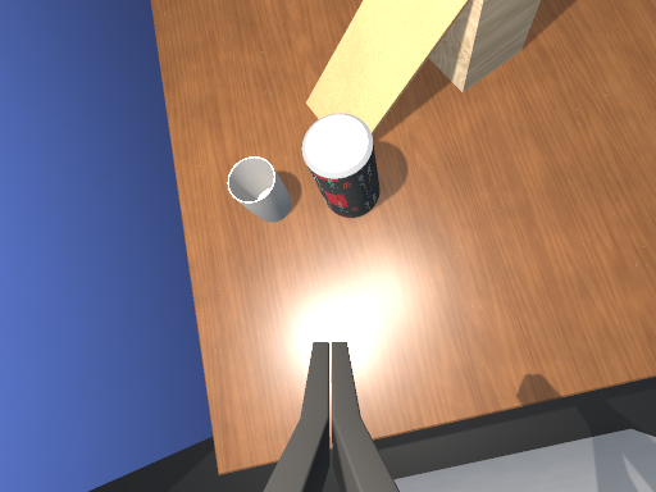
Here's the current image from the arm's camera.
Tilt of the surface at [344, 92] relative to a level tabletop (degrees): 42
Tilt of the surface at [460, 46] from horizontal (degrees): 90
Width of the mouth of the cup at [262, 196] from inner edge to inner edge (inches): 2
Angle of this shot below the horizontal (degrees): 72
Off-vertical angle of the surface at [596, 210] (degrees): 90
